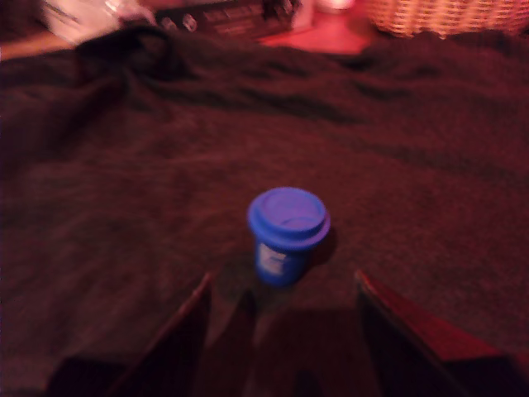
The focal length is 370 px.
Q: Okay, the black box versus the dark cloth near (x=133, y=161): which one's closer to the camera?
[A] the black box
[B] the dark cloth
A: [B] the dark cloth
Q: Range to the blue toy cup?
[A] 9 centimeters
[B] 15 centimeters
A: [B] 15 centimeters
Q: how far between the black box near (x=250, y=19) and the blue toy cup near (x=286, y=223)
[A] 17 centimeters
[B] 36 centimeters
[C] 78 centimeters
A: [B] 36 centimeters
